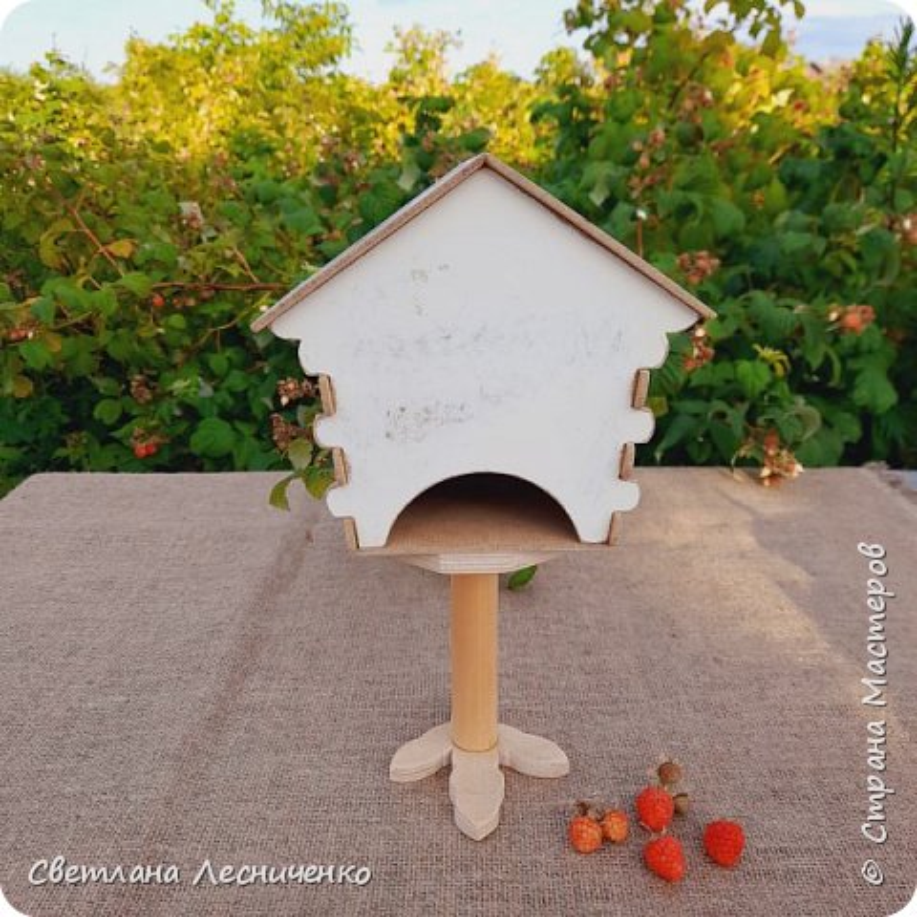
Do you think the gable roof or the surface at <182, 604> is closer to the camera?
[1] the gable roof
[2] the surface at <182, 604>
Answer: [1] the gable roof
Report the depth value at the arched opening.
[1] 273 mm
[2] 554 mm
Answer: [2] 554 mm
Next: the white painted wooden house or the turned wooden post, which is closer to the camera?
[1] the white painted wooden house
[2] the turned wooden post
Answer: [1] the white painted wooden house
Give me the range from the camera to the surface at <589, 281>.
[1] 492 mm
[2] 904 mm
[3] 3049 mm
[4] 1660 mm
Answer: [1] 492 mm
